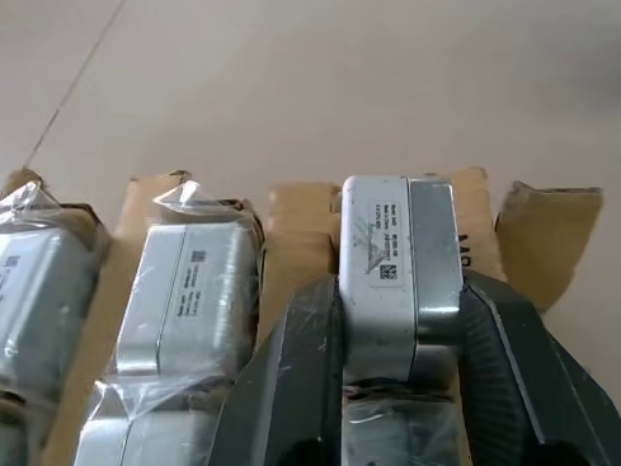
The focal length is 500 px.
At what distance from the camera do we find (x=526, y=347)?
0.066 m

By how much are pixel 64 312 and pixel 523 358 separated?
0.106 metres

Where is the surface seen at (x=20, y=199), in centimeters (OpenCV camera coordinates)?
(-7.6, -0.9, 13.6)

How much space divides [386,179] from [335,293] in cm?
3.1

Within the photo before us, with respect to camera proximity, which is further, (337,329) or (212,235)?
(212,235)

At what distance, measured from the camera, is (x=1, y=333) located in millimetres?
112

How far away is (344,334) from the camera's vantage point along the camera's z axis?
8.8 cm

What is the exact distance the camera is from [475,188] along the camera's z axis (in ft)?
0.410

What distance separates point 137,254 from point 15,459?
0.176 feet

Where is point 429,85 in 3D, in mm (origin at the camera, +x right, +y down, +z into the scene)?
(48, -59, 200)

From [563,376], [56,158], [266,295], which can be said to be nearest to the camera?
[563,376]

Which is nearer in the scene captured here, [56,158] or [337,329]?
[337,329]

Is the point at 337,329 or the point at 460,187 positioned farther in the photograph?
the point at 460,187

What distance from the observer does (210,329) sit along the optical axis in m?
0.104

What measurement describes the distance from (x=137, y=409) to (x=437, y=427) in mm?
56

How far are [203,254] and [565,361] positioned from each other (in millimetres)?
80

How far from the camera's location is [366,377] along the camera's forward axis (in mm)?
94

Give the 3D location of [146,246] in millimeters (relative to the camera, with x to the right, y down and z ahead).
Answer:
(-39, 3, 122)

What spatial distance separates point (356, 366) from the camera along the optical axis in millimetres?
92

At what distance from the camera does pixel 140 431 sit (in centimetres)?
9.3

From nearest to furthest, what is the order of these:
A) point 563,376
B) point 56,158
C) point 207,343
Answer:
point 563,376
point 207,343
point 56,158

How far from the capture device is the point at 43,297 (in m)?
0.120
